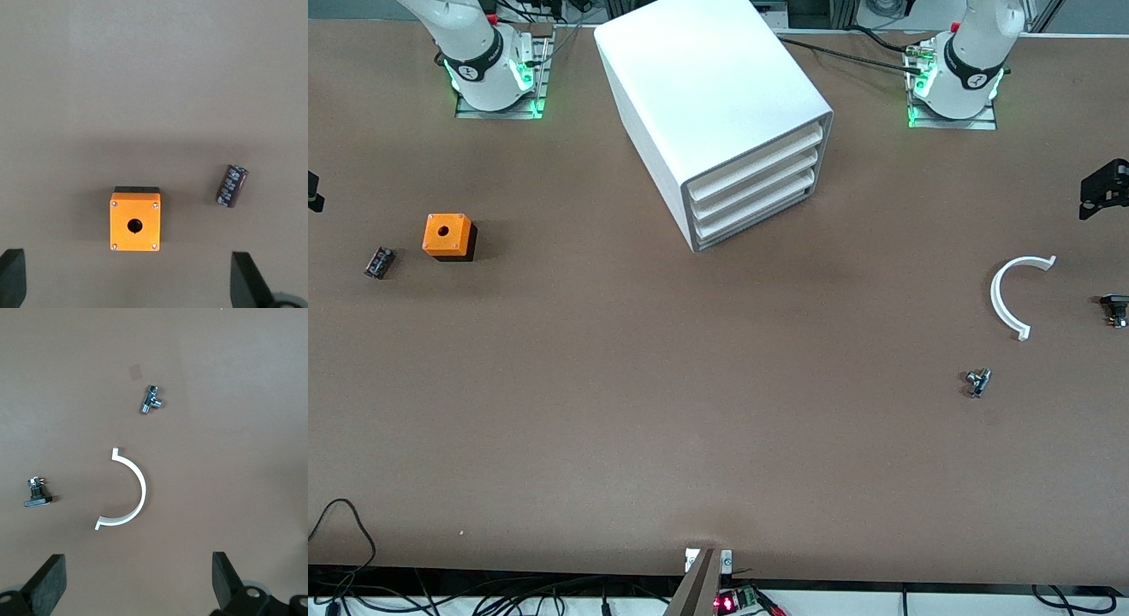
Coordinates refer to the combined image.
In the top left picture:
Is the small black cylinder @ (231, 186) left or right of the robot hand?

right

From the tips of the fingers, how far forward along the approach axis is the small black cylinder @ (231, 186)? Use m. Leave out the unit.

0.359

